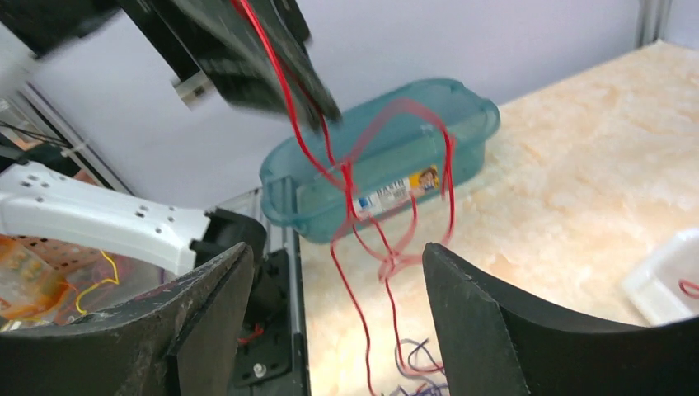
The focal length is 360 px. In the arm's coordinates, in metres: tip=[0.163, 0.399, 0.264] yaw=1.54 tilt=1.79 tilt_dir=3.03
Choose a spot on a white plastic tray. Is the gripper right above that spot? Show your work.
White plastic tray: pixel (666, 305)
Going straight down, the gripper lands: below the image
Gap right in the image ≈ 0.202 m
Gap up in the image ≈ 0.066 m
Image right, in the arm's axes = (cos(yaw), sin(yaw)) = (cos(1.54), sin(1.54)) = (0.031, 1.000)
Image up, in the arm's axes = (-sin(yaw), cos(yaw)) = (-1.000, 0.031)
Move = gap right · image right + gap up · image up = 0.202 · (0.031, 1.000) + 0.066 · (-1.000, 0.031) = (-0.060, 0.204) m
New position = tip + move = (0.163, 0.399) + (-0.060, 0.204) = (0.103, 0.603) m
Distance to move = √((-0.060)² + 0.204²) = 0.213 m
Lined up (within 0.02 m)? 0.213 ≥ 0.02, so no
